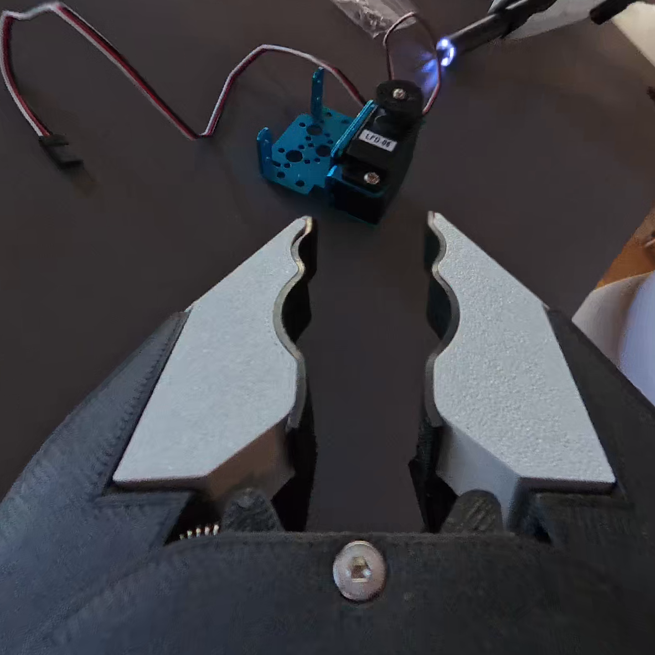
Question: If I drew a straight line from the spot at pixel <163, 328> to the spot at pixel <395, 108>, how long would it be? Answer in millimetres.
Answer: About 132mm apart.

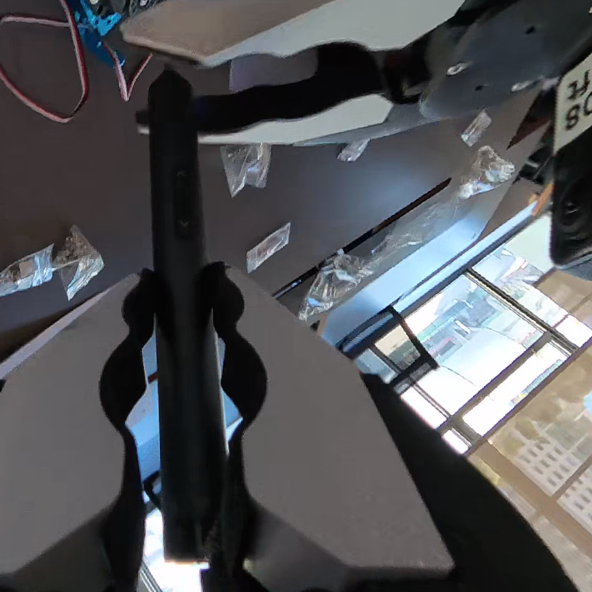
Question: If I drew a straight line from the spot at pixel <102, 333> to the spot at pixel <141, 438>, how long would it be? Answer in millimetres.
Answer: About 800mm apart.

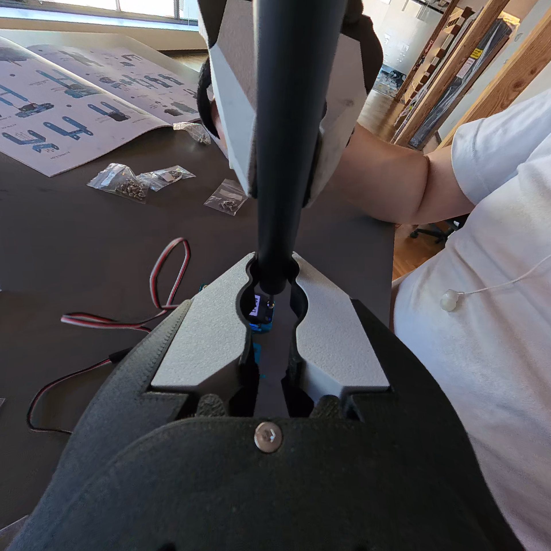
Question: If I drew a straight line from the spot at pixel <476, 531> to the spot at pixel <54, 27>, how long would it be? Answer in millimetres.
Answer: About 4174mm apart.

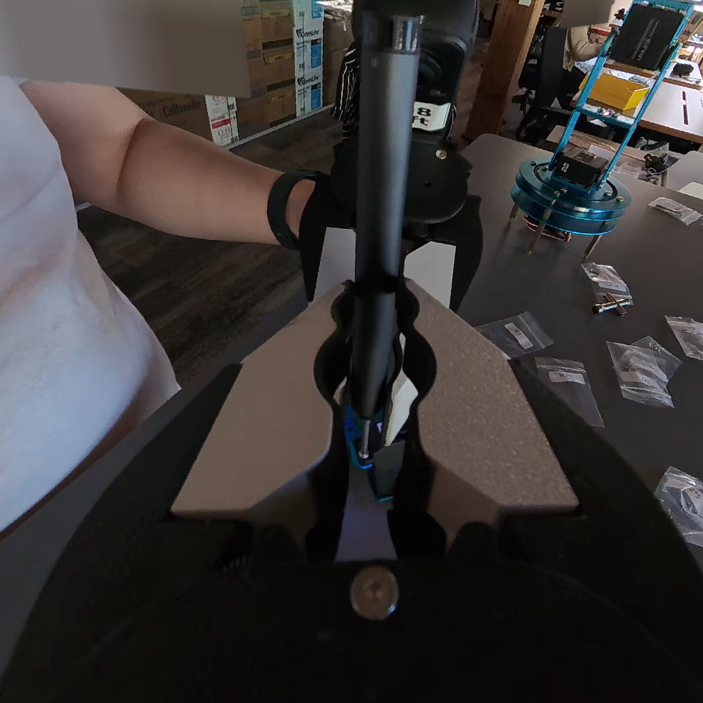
Question: If I drew a straight line from the spot at pixel <456, 43> to the spot at pixel <13, 328>, how long would it be? Answer in millimetres.
Answer: About 251mm apart.

